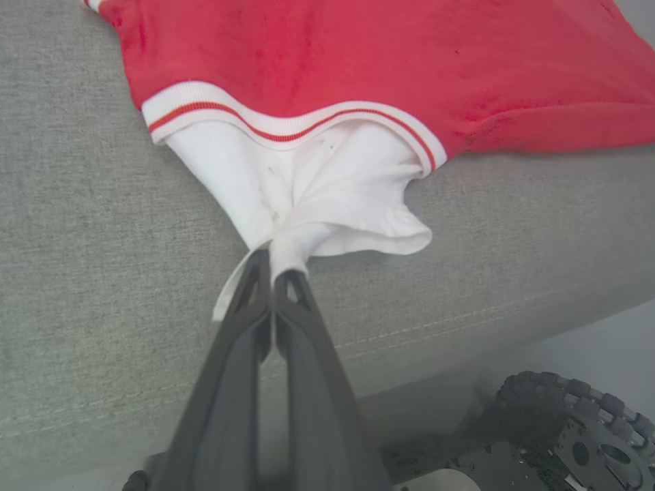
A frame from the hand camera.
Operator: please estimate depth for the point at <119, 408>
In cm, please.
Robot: 12.5 cm
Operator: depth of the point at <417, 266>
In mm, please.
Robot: 190 mm
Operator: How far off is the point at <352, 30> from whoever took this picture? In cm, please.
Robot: 18.7 cm
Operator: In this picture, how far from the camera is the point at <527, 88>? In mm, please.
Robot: 221 mm
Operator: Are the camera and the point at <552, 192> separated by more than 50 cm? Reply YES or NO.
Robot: NO
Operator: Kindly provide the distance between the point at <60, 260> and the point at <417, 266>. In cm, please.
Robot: 17.1 cm
